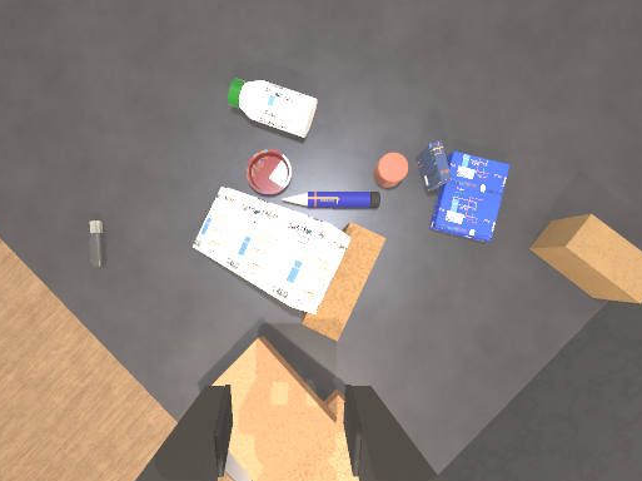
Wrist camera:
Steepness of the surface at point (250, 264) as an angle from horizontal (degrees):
39
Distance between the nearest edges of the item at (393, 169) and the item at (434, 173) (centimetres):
2.0
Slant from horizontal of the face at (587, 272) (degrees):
89
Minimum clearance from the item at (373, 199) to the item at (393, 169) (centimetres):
1.0
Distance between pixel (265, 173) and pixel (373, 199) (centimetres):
12.9
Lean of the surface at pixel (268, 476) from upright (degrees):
78
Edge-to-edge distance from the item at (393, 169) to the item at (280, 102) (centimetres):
8.8
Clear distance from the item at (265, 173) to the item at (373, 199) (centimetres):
0.8
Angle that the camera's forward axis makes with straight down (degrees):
4
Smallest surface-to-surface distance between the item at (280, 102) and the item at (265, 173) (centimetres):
2.4
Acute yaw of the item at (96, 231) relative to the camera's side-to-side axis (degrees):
84
